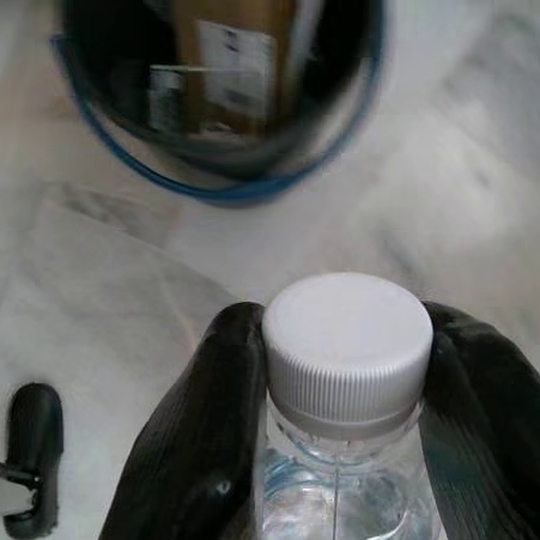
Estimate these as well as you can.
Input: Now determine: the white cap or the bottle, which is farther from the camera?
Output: The bottle
